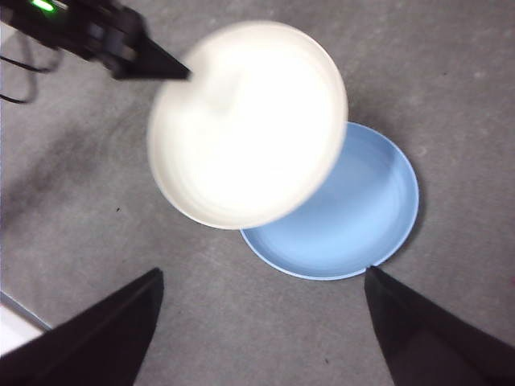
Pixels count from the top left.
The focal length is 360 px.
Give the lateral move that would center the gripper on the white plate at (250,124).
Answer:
left by 1.3 centimeters
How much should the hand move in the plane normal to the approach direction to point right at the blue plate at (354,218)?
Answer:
right by 10.0 centimeters, then down by 10.1 centimeters
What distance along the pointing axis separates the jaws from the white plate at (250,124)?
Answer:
25.3 centimeters
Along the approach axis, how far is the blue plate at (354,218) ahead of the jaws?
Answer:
26.0 centimeters
